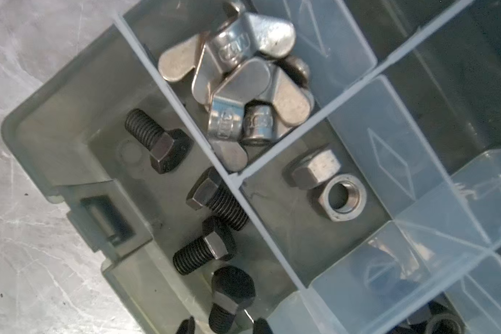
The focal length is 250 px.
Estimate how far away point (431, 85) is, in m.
0.14
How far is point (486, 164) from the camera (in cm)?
12.9
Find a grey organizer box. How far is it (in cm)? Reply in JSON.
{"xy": [44, 142], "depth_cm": 11.4}
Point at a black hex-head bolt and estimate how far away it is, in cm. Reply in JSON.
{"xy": [232, 298], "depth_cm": 12.3}
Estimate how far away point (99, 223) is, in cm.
10.8
